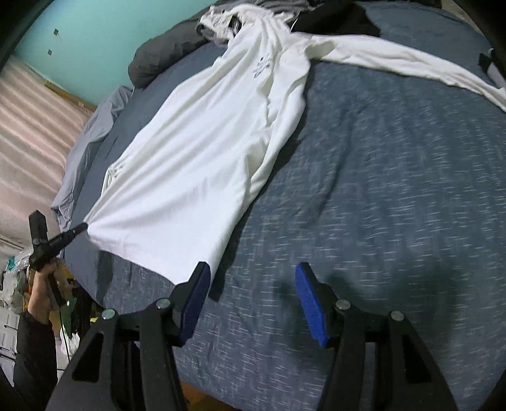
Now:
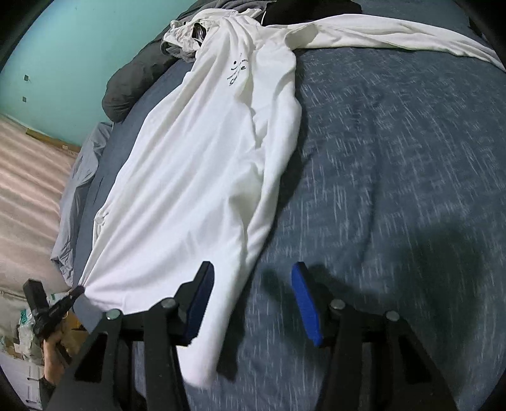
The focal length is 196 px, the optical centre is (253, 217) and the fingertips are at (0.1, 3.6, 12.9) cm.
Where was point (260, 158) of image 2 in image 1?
[267, 134]
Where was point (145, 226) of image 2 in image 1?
[159, 176]
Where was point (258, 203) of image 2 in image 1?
[260, 164]
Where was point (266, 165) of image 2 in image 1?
[271, 139]
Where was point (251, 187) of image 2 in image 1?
[258, 153]
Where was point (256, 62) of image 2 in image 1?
[279, 62]
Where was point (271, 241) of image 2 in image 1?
[264, 191]
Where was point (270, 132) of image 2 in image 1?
[278, 118]
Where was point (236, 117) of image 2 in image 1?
[255, 103]
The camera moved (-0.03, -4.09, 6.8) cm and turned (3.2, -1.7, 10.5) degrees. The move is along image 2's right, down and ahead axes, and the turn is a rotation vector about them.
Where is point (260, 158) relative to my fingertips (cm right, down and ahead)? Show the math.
Same point in image 1: (267, 134)
Lens distortion: too large to triangulate
Estimated depth ≈ 17.8 cm
Right of the camera ≈ 0.6 cm
Down from the camera ≈ -5.6 cm
From the fingertips = (right, down, depth) - fingertips = (0.6, -5.6, 17.8) - (0.1, 3.6, 12.9) = (0.5, -9.2, 4.9) cm
Between the fingers? no
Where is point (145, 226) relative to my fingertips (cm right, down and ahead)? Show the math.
Same point in image 1: (159, 176)
Lens distortion: too large to triangulate
Estimated depth ≈ 26.8 cm
Right of the camera ≈ -16.7 cm
Down from the camera ≈ 1.4 cm
From the fingertips = (right, down, depth) - fingertips = (-16.7, 1.4, 26.8) - (0.1, 3.6, 12.9) = (-16.8, -2.2, 13.9) cm
Between the fingers? no
